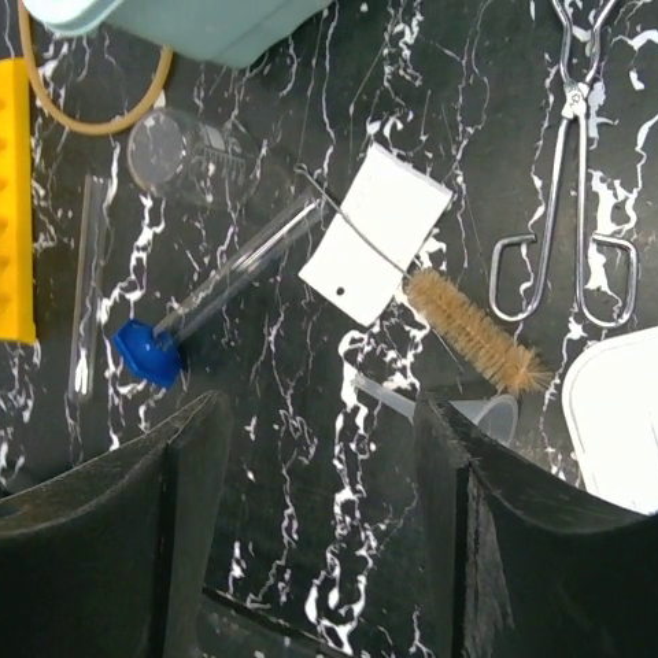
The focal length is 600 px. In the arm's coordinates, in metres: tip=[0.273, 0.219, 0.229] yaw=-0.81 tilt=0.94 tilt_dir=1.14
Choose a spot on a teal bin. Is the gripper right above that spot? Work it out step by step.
Teal bin: pixel (217, 30)
Where the gripper would land: (494, 356)
Error right in the image ≈ -0.146 m
Error up in the image ≈ 0.187 m
Image right, in the arm's axes = (cos(yaw), sin(yaw)) = (cos(-0.81), sin(-0.81)) = (0.689, -0.724)
Image up, in the arm's axes = (-sin(yaw), cos(yaw)) = (0.724, 0.689)
Move = error right × image right + error up × image up = -0.146 × (0.689, -0.724) + 0.187 × (0.724, 0.689) = (0.035, 0.235) m
Goal = tip + move = (0.273, 0.219) + (0.035, 0.235) = (0.308, 0.454) m
Length of the move = √(0.035² + 0.235²) = 0.238 m
Lined up (within 0.02 m)? 0.238 ≥ 0.02, so no
